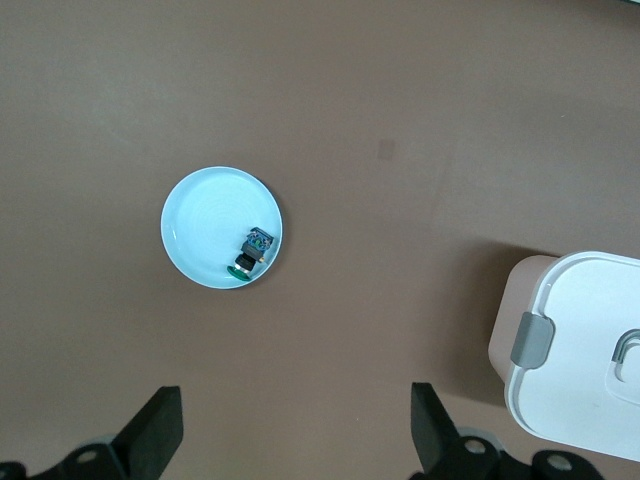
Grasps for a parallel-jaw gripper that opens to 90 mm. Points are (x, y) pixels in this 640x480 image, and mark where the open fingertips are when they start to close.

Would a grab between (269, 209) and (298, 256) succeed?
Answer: No

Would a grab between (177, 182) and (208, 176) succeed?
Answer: No

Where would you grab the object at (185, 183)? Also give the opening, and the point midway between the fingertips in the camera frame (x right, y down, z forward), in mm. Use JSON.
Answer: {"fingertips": [[244, 225], [275, 271]], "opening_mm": 85, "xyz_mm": [-97, 7, 594]}

